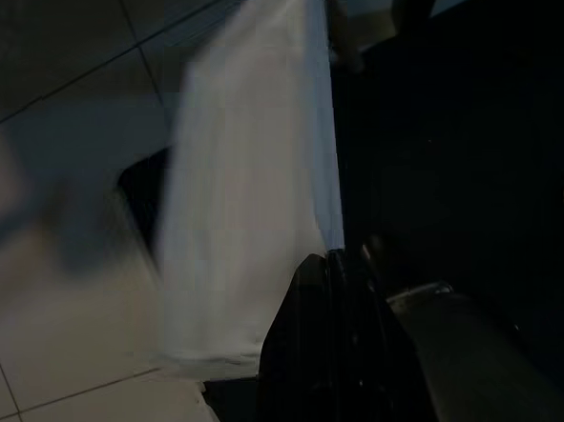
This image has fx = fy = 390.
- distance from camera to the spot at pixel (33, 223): 87.3 centimeters.
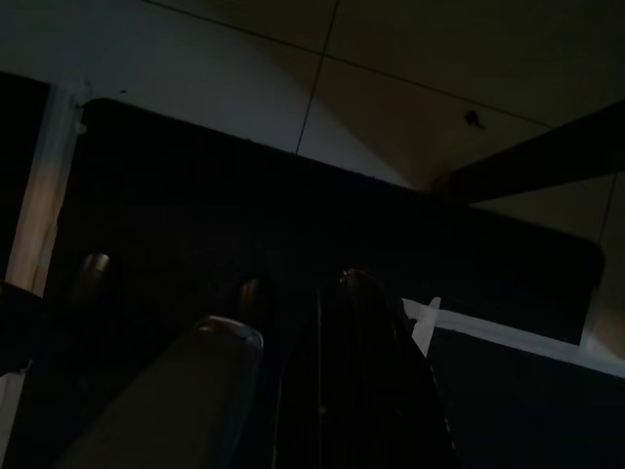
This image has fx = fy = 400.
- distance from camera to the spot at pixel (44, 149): 60.8 centimeters.
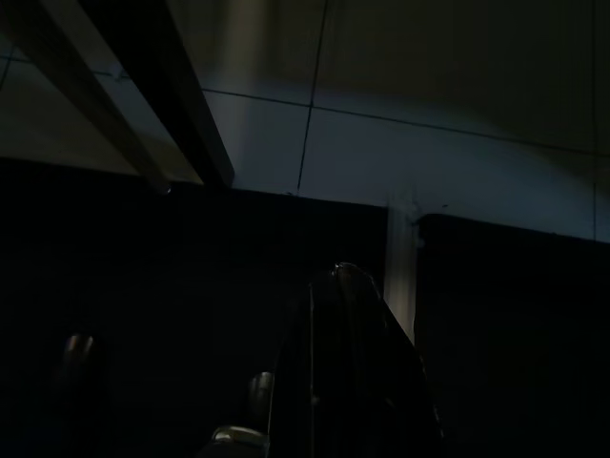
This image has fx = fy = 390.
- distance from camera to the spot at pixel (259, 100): 73.9 centimeters.
